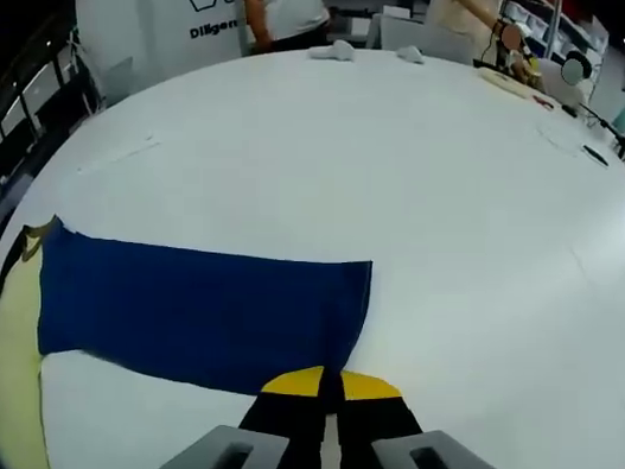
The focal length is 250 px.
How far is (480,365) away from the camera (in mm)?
106

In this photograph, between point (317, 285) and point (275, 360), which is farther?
point (317, 285)

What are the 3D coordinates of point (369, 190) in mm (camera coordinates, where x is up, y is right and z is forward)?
(36, 46, 199)

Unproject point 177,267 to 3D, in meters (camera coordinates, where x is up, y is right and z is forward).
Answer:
(-0.022, -0.095, 0.157)

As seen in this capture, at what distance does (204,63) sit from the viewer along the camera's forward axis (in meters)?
1.832

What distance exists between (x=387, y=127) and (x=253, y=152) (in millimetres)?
158

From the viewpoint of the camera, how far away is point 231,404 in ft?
0.344

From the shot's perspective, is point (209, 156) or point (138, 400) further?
point (209, 156)

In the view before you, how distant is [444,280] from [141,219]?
0.259 m

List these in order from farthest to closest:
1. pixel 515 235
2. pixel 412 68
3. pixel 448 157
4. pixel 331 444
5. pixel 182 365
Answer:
pixel 412 68
pixel 448 157
pixel 515 235
pixel 182 365
pixel 331 444

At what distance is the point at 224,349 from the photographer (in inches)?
4.70

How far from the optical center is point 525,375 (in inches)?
3.69

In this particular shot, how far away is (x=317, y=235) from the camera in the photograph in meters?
0.172

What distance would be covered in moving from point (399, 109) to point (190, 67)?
247.6 centimetres

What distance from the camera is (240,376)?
111 millimetres

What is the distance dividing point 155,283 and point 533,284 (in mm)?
278

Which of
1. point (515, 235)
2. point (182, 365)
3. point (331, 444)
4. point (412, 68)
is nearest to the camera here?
point (331, 444)

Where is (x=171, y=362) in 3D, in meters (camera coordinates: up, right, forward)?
(-0.071, -0.083, 0.114)

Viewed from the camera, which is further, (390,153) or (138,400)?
(390,153)

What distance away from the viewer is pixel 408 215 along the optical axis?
0.180 metres

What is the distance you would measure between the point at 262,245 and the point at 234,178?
87mm

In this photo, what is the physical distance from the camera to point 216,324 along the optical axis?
5.07 inches

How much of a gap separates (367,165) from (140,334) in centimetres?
22.6
